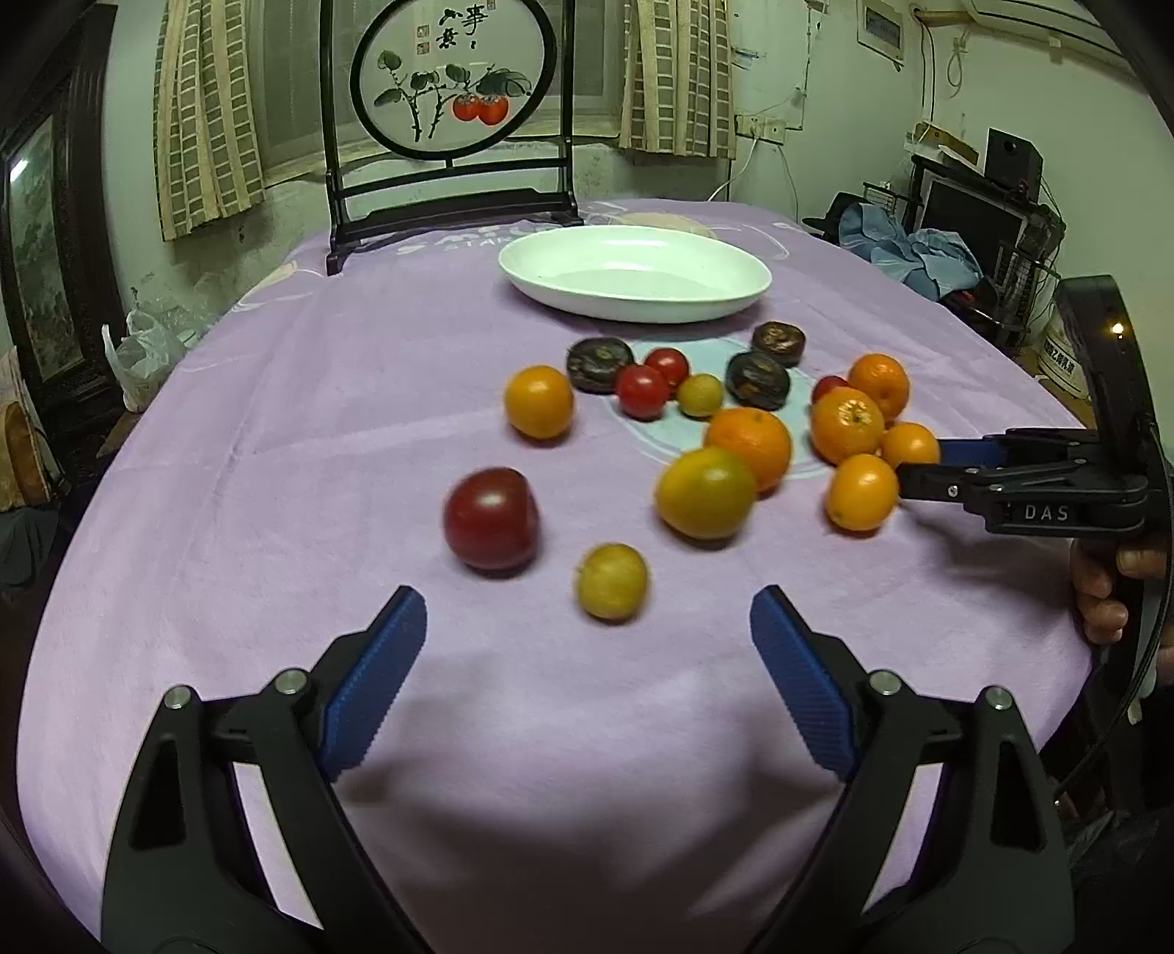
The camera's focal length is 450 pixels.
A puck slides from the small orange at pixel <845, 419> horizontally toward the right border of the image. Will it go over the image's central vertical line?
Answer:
no
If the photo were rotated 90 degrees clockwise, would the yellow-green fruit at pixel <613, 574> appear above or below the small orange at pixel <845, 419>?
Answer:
above
